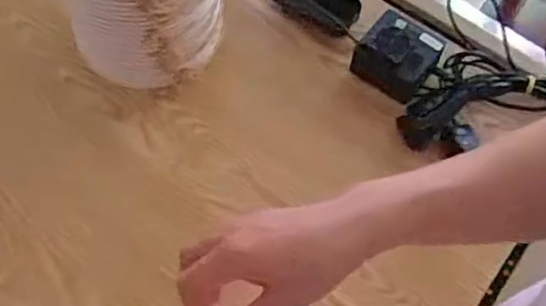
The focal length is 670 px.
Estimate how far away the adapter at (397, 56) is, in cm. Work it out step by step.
Edges: (358, 40), (426, 83)
Physical size ≈ 8.7 cm
Size in the image = √((426 - 358)² + (83 - 40)²) = 80 px
Depth = focal length × physical size / size in the image = 670 × 8.7 / 80 = 72.9 cm
